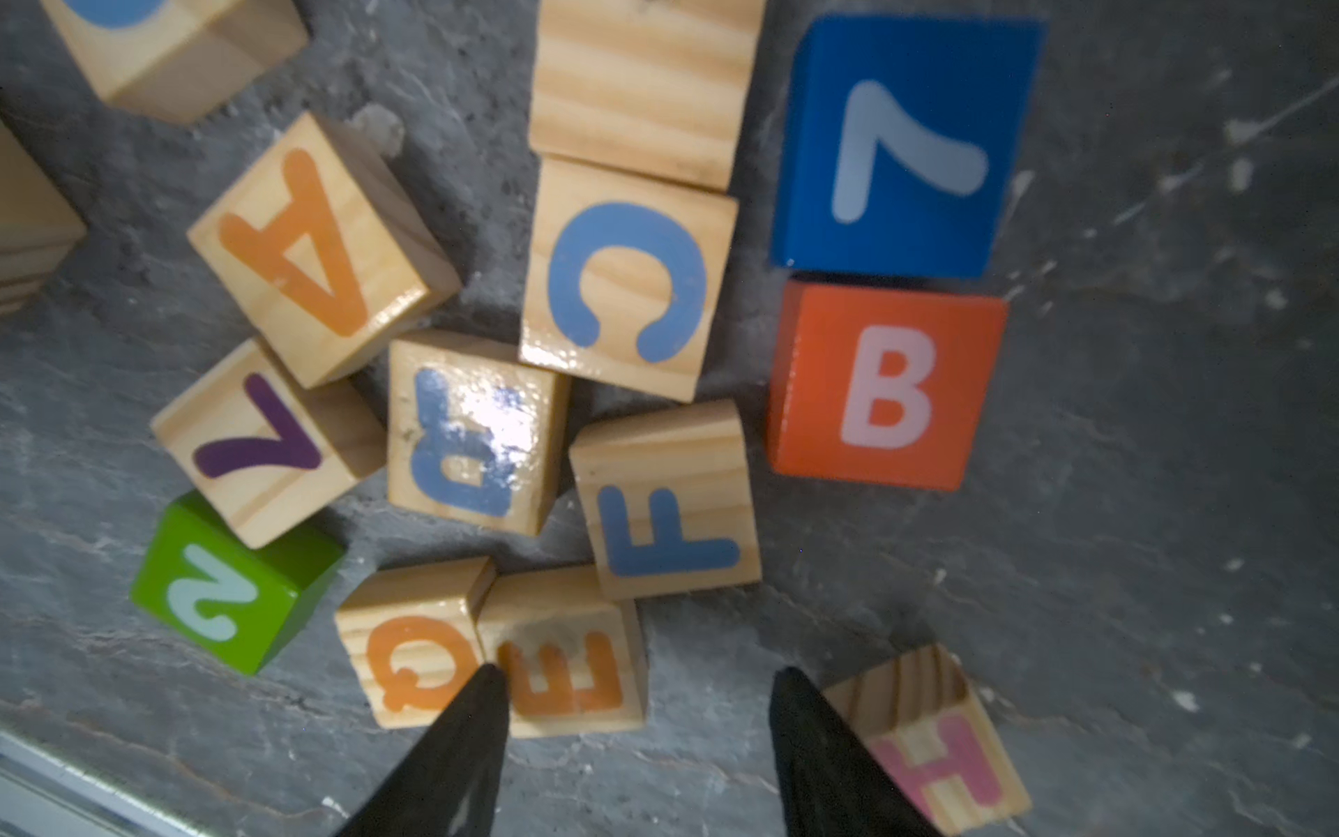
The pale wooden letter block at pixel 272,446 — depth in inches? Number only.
3.4
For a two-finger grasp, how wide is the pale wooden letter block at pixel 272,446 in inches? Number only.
1.3
